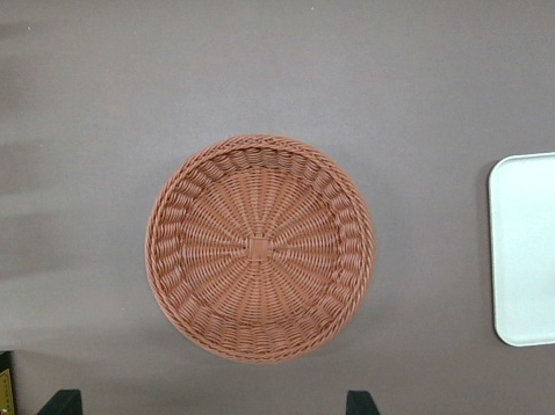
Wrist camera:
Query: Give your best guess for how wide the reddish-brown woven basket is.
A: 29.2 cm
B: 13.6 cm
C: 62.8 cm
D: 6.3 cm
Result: A
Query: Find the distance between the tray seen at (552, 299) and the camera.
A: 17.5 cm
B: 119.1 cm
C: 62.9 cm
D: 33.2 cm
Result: C
